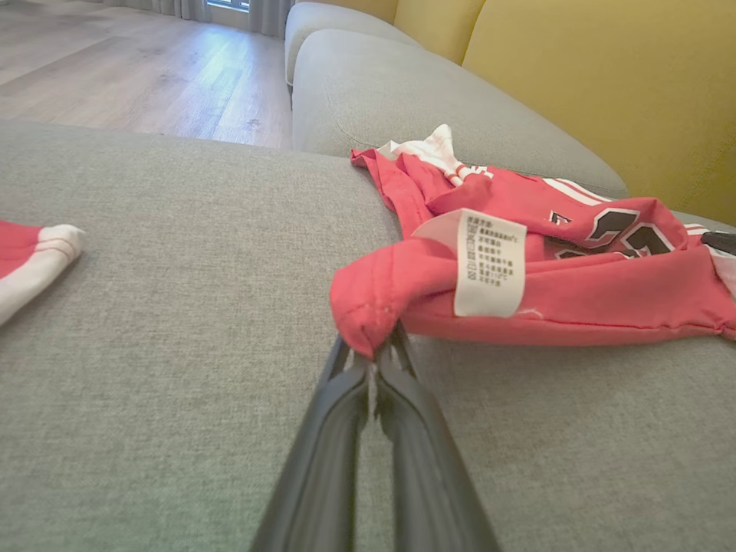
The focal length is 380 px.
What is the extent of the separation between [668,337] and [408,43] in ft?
5.347

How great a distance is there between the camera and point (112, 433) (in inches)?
4.39

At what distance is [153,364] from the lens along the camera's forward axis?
0.431ft

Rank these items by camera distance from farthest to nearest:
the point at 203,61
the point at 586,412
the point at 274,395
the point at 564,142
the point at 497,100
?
the point at 203,61 → the point at 497,100 → the point at 564,142 → the point at 586,412 → the point at 274,395

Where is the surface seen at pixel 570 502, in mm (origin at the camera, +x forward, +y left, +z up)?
(125, -71, -79)

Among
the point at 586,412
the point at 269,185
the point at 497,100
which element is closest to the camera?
the point at 586,412

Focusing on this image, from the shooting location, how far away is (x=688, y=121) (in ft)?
2.024

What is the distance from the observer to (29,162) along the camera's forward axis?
0.740ft

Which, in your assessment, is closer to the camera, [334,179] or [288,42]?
[334,179]

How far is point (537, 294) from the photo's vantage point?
133 millimetres

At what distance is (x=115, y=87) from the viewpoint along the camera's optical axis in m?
1.414

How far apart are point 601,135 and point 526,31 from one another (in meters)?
0.514

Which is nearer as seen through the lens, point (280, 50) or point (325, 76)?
point (325, 76)

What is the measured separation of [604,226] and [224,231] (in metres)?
0.225

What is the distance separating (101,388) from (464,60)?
169.5 cm

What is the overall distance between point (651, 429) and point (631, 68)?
84.7cm

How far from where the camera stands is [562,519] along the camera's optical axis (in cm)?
12.0

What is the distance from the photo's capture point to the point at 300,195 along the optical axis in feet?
0.823

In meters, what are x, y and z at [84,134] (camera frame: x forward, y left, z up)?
(0.278, 0.211, 0.106)

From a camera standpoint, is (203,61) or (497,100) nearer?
(497,100)

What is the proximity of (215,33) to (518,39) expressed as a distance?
7.894ft

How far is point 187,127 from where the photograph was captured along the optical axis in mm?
1262

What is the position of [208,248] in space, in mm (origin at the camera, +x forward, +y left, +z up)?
(186, 78, 14)
